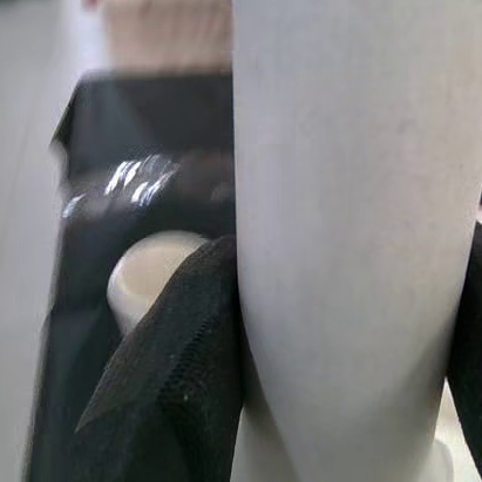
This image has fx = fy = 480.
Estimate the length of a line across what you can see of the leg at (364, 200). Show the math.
Actual size ≈ 3.4 cm
Edge pixels: (236, 200), (479, 200)
Size in pixels = 479 - 236 = 243 px
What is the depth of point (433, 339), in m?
0.070
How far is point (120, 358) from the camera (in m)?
0.063
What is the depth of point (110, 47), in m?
0.814
